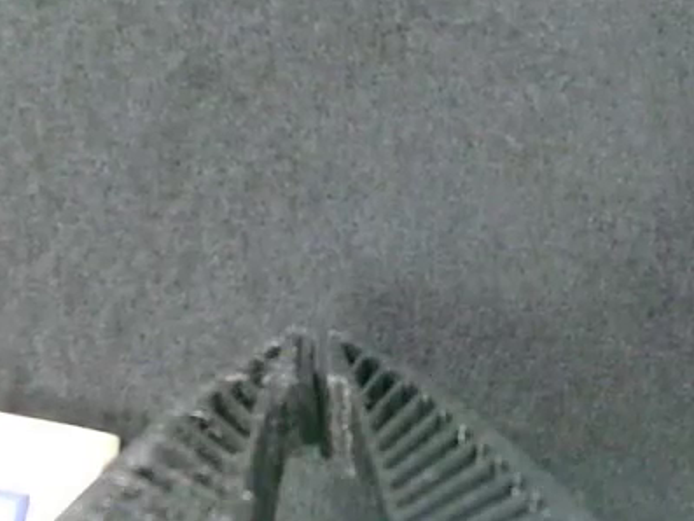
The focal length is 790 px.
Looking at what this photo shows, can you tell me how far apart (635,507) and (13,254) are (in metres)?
0.119

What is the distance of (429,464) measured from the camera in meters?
0.100

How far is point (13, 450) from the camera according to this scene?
0.450 ft

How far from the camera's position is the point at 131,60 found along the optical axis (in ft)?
0.483

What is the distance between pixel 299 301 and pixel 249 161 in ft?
0.089

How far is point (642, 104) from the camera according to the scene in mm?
146

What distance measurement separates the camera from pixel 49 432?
138 millimetres

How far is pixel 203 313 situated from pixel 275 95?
0.042m

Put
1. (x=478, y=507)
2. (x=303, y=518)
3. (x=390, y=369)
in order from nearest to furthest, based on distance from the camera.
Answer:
(x=478, y=507) < (x=390, y=369) < (x=303, y=518)

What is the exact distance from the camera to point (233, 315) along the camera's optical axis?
0.143 meters

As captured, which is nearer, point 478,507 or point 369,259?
point 478,507

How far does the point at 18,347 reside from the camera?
0.470 ft

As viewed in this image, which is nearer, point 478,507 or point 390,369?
point 478,507

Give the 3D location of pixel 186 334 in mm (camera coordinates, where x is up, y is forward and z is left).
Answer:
(-13, 143, 29)

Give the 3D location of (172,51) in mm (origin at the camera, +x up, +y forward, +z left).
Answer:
(38, 147, 32)

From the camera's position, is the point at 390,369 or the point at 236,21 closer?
the point at 390,369

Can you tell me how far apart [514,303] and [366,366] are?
3.6 cm

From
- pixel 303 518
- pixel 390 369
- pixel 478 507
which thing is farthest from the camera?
pixel 303 518

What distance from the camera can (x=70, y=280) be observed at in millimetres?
144

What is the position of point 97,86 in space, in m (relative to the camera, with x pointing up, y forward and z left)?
(0.032, 0.147, 0.046)

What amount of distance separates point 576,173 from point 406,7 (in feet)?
0.145

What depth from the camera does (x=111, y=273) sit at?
0.144 meters
